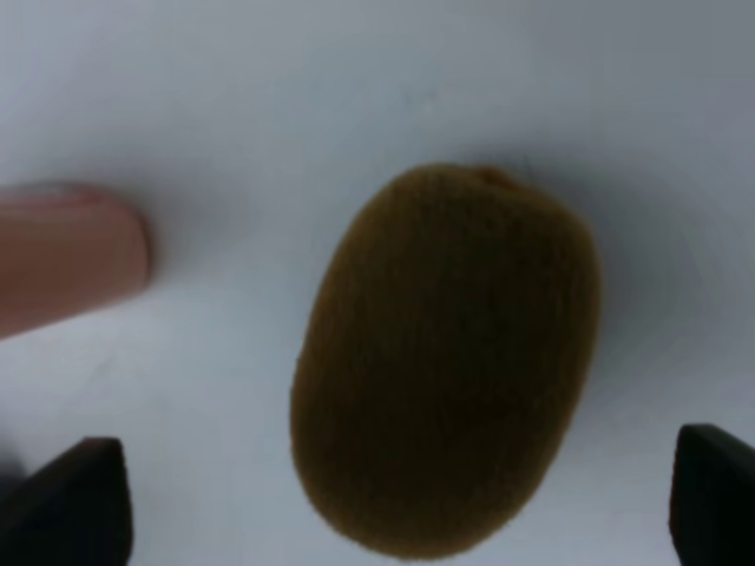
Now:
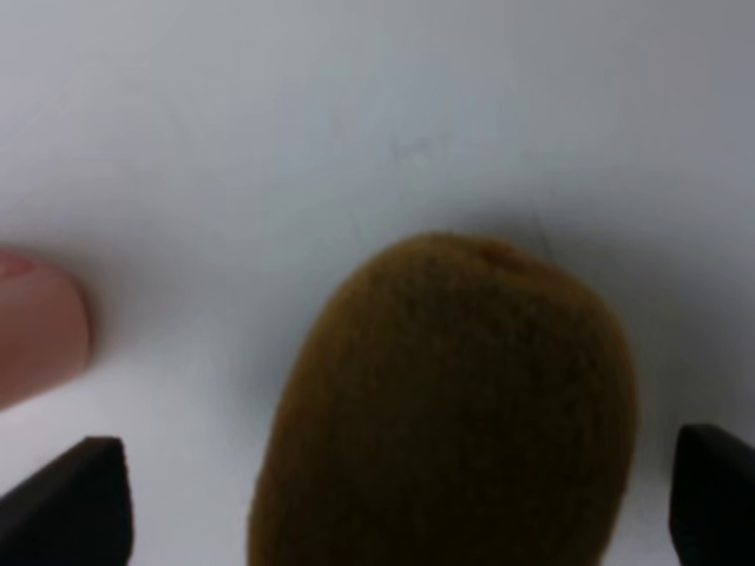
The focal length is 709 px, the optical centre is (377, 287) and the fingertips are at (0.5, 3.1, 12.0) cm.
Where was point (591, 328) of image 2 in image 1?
[565, 228]
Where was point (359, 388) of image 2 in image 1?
[384, 275]
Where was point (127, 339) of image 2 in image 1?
[182, 261]
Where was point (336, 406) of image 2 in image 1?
[365, 292]
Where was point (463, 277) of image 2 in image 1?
[466, 188]
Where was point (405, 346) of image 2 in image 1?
[420, 240]
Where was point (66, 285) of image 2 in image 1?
[130, 214]
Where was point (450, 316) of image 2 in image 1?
[454, 217]
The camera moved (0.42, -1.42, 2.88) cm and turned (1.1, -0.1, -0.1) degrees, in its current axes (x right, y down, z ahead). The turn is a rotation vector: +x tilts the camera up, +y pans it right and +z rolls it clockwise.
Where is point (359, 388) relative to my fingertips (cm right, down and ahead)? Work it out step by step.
Match in image 1: (384, 275)
Lens distortion: small
With the camera's turn undone = (384, 275) rotated by (-1.1, 0.1, 0.1) degrees = (385, 289)
Shift in y = 289 - 388 = -99 px
Pixels from centre = 289 - 287 = 2 px
Depth = (focal length * move down - pixels from centre * move ahead) / shift = (709 * (-1.42) - 2 * 2.88) / (-99) = (-1006.78 - 5.76) / (-99) = -1012.54 / (-99) = 10.2 cm
Right of the camera = (x - centre x) * depth / focal length = (359 - 377) * 10.2 / 709 = -0.3 cm
Down from the camera = (y - centre y) * depth / focal length = (388 - 287) * 10.2 / 709 = 1.5 cm
Offset = (right, down, depth) - fingertips = (-0.3, 1.5, 10.2) - (0.5, 3.1, 12.0) = (-0.8, -1.6, -1.8) cm
Between the fingers? no
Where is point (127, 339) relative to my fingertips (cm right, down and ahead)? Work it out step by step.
Match in image 1: (182, 261)
Lens distortion: small
With the camera's turn undone = (182, 261) rotated by (-1.1, 0.1, 0.1) degrees = (183, 274)
Shift in y = 274 - 339 = -65 px
Pixels from centre = 274 - 287 = -13 px
Depth = (focal length * move down - pixels from centre * move ahead) / shift = (709 * (-1.42) - (-13) * 2.88) / (-65) = (-1006.78 - (-37.44)) / (-65) = -969.34 / (-65) = 14.9 cm
Right of the camera = (x - centre x) * depth / focal length = (127 - 377) * 14.9 / 709 = -5.3 cm
Down from the camera = (y - centre y) * depth / focal length = (339 - 287) * 14.9 / 709 = 1.1 cm
Offset = (right, down, depth) - fingertips = (-5.3, 1.1, 14.9) - (0.5, 3.1, 12.0) = (-5.8, -2.0, 2.9) cm
Between the fingers? no
